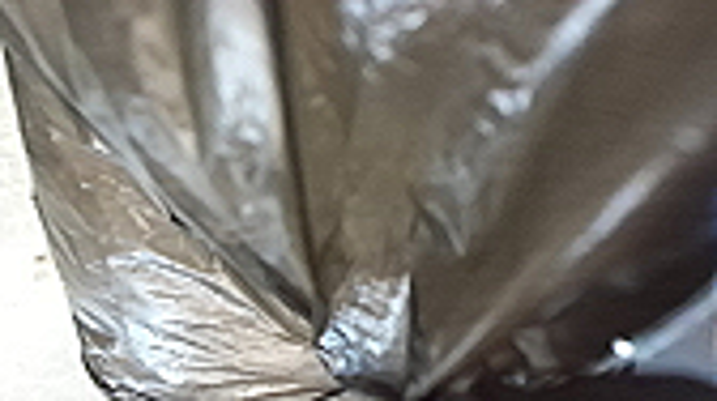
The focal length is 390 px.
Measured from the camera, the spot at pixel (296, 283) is 13.3 cm away.
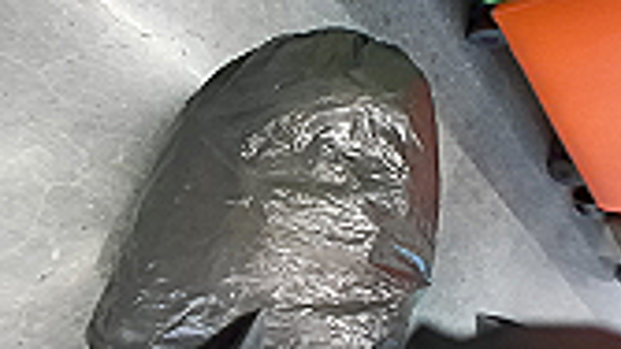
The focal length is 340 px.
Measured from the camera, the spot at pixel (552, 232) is 89.0 cm away.
